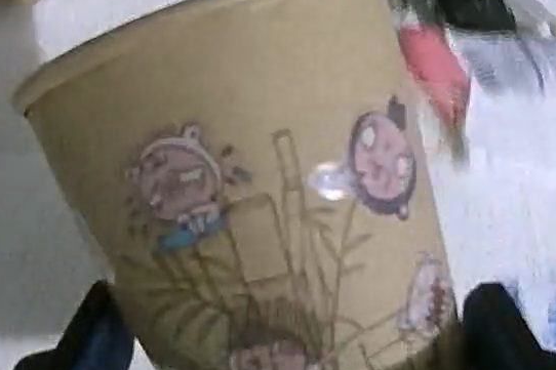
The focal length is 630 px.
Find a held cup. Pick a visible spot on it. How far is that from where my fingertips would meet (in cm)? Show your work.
Where the fingertips would meet: at (293, 293), depth ≈ 13.1 cm
Held cup: at (261, 242), depth ≈ 8.8 cm
Ahead = object depth − fingertip depth = 8.8 − 13.1 = -4.3 cm
Right of the fingertips ≈ -0.4 cm
Down from the fingertips ≈ -1.9 cm
Distance = √(ahead² + right² + down²) = √((-4.3)² + (-0.4)² + (-1.9)²) = 4.7 cm
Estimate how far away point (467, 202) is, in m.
0.298
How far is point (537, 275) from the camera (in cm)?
30.0
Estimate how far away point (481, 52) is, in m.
0.345
